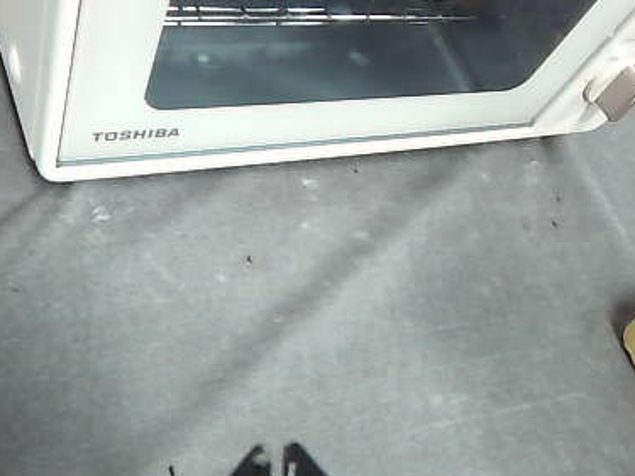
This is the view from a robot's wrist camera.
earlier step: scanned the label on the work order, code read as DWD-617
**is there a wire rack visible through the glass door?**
yes, you can see part of a wire rack through the glass.

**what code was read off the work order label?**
dwd-617

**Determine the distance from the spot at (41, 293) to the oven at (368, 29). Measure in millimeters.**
265

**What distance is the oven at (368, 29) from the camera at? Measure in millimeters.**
493

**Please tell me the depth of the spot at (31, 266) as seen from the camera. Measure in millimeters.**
354

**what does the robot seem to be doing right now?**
it isn't clear, but the gripper is over a grey surface in front of a toaster oven, so it may be about to do something with it.

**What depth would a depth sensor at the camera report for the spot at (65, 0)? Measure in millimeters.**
268

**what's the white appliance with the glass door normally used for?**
it's normally used for toasting, baking or heating up food.

